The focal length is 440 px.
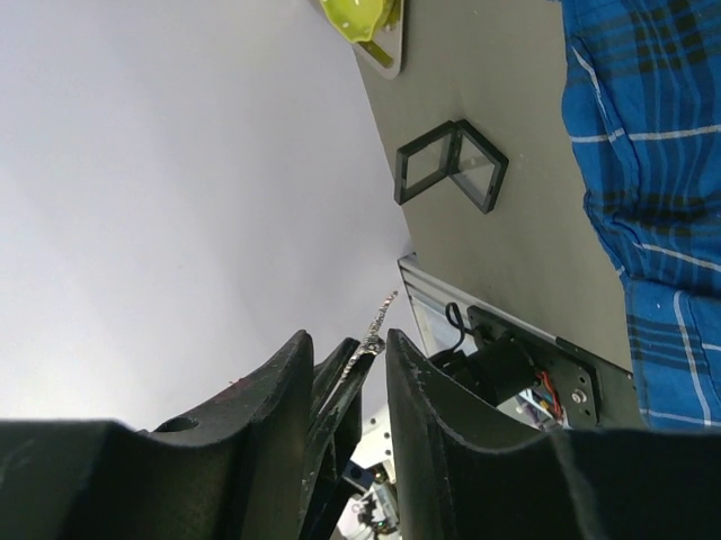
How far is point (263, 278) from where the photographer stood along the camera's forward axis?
0.68 meters

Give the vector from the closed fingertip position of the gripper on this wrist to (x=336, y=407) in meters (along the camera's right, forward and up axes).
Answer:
(-0.006, 0.022, -0.032)

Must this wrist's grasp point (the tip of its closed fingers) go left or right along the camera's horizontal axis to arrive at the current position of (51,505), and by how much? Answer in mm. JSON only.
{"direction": "left", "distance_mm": 18}

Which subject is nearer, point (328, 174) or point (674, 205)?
point (674, 205)

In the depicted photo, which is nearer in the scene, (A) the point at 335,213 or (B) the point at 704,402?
(B) the point at 704,402

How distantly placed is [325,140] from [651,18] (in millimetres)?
483

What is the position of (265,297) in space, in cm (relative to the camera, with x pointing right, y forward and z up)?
(-14.8, 69.0, -3.7)

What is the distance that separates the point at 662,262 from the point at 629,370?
4.77 inches

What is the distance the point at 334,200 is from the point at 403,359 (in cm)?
59.5

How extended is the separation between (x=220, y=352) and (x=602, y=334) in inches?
20.86

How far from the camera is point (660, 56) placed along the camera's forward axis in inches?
9.29

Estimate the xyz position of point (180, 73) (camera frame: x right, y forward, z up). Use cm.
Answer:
(-23.4, 57.2, 26.2)

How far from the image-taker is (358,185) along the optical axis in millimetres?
697

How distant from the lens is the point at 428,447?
0.209 feet

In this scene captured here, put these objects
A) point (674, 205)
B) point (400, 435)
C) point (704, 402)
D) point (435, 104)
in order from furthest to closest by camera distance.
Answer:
point (435, 104) > point (704, 402) > point (674, 205) > point (400, 435)

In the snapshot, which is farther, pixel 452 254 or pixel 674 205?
pixel 452 254

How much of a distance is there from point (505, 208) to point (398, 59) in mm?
200

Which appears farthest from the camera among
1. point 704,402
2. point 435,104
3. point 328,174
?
point 328,174

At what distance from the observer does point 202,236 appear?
2.075 ft

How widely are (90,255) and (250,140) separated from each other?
26.7 centimetres

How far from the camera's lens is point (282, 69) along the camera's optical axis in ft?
2.02

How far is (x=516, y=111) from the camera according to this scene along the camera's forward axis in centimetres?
36.1

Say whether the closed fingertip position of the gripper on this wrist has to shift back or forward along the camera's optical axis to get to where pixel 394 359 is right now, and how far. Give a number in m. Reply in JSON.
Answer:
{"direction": "back", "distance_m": 0.033}

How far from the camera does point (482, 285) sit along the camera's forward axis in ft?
1.77

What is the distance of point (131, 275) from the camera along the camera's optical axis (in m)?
0.61

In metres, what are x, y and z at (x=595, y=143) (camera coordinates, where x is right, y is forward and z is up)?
(0.157, 0.293, 0.088)

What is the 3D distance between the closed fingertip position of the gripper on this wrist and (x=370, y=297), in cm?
60.8
